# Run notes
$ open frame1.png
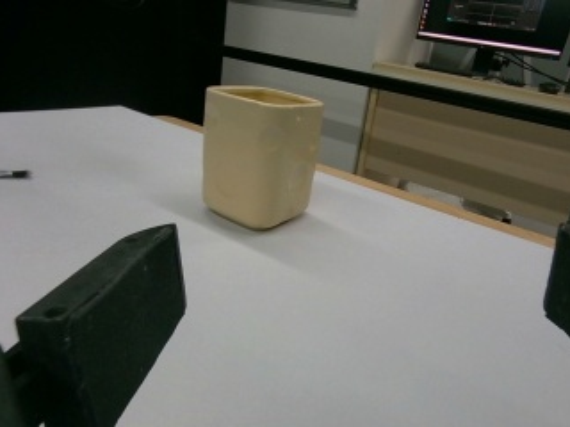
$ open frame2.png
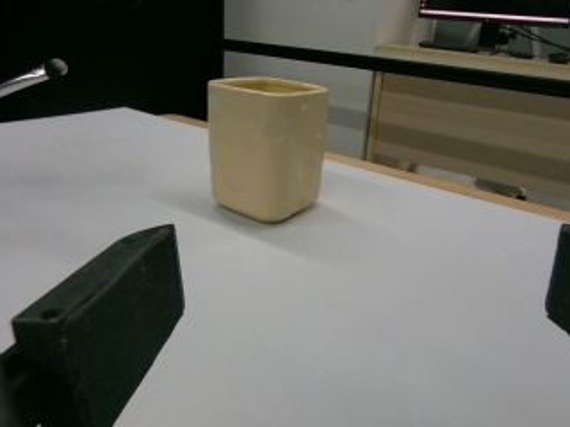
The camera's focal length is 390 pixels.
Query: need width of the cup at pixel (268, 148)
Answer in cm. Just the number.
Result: 9.9
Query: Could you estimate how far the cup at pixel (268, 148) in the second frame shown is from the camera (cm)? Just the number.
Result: 29.7
